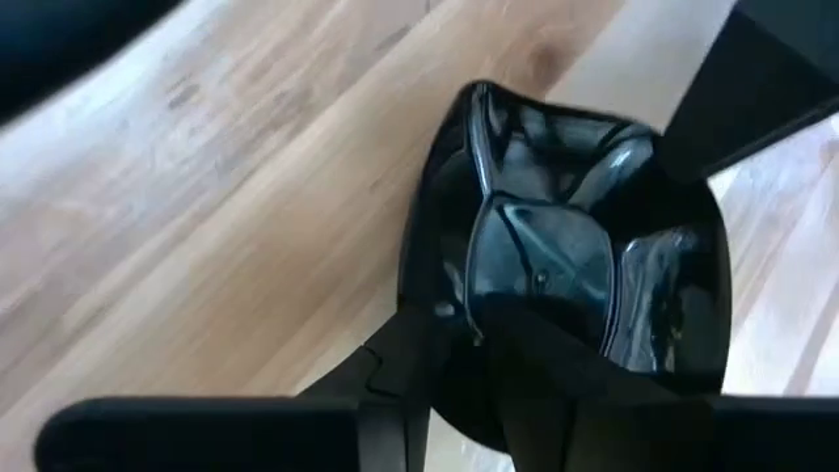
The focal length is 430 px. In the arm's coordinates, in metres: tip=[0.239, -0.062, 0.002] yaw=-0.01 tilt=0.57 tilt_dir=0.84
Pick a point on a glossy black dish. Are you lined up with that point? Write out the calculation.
Glossy black dish: at (577, 282)
Where the gripper would land: (436, 309)
Gap right in the image ≈ 0.022 m
Gap up in the image ≈ 0.008 m
Image right, in the arm's axes = (cos(yaw), sin(yaw)) = (cos(-0.01), sin(-0.01)) = (1.000, -0.010)
Image up, in the arm's axes = (-sin(yaw), cos(yaw)) = (0.010, 1.000)
Move = gap right × image right + gap up × image up = 0.022 × (1.000, -0.010) + 0.008 × (0.010, 1.000) = (0.022, 0.008) m
Target = tip + move = (0.239, -0.062) + (0.022, 0.008) = (0.261, -0.054) m
Distance to move = √(0.022² + 0.008²) = 0.023 m
Lined up (within 0.02 m)? 0.023 ≥ 0.02, so no
